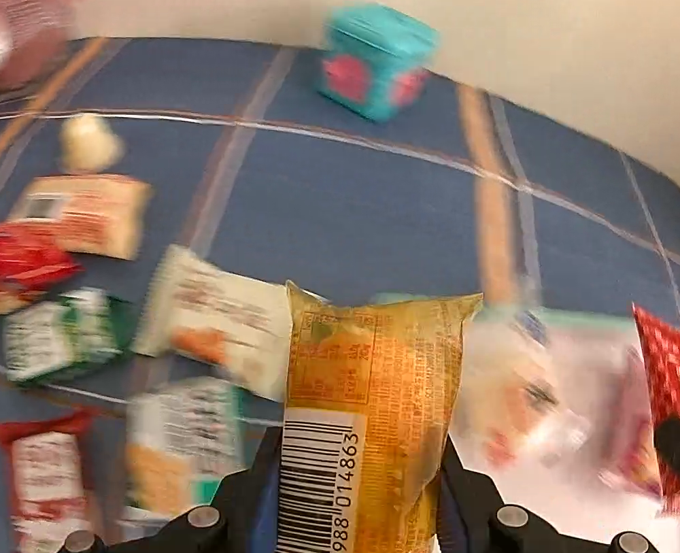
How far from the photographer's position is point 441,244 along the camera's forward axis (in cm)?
29.0

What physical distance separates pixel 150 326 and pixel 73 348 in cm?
4.9

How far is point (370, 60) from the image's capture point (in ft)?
1.01

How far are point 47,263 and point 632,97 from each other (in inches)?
23.86

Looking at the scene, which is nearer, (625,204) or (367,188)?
(367,188)

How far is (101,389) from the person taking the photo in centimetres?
19.6

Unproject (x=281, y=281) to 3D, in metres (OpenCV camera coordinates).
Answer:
(-0.035, 0.003, 0.250)

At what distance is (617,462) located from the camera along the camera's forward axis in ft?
0.66

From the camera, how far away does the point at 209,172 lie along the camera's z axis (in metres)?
0.29

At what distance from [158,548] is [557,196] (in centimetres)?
39.9

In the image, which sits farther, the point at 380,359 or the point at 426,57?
the point at 426,57

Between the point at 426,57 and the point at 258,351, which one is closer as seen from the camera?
the point at 258,351

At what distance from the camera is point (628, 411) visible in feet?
0.71

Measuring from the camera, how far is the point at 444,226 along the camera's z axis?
0.982ft

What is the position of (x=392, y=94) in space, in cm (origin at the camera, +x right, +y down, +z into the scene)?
(4.4, -16.0, 34.0)

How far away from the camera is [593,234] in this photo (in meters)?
0.34

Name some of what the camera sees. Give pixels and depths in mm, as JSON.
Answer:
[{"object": "orange snack packet", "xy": [375, 443], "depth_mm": 95}, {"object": "teal toy box", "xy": [375, 62], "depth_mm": 308}]

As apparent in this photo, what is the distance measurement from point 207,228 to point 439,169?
0.19 m
